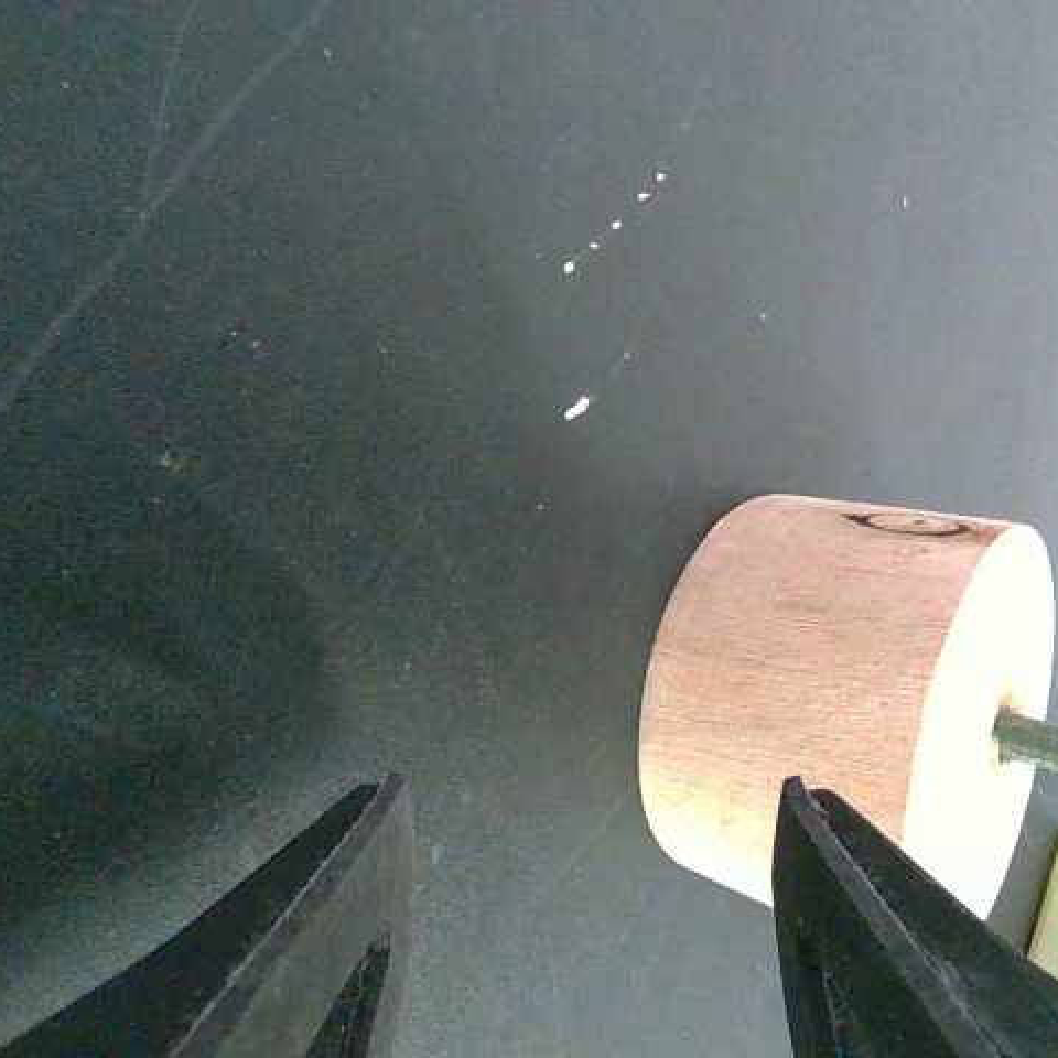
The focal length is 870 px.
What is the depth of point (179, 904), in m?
0.094
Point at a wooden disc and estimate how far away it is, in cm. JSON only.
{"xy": [845, 644], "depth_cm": 13.7}
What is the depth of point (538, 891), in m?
0.140
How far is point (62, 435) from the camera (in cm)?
7.9
